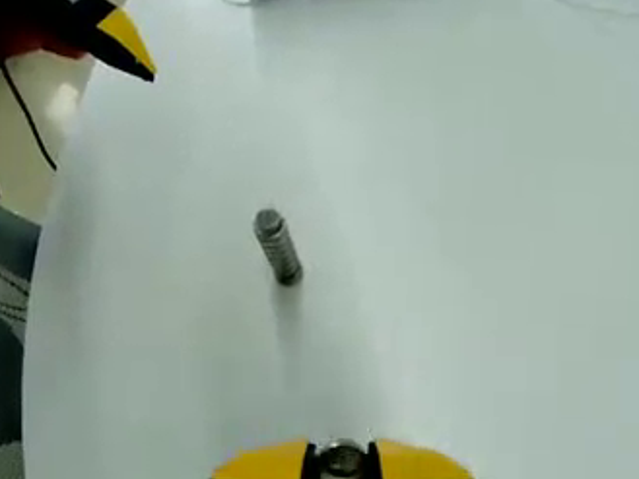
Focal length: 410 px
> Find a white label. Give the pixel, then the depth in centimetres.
I don't see any white label in this image.
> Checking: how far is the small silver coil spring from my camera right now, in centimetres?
I'd estimate 10.2 cm.
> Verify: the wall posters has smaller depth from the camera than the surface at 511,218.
I can't spot any wall posters.
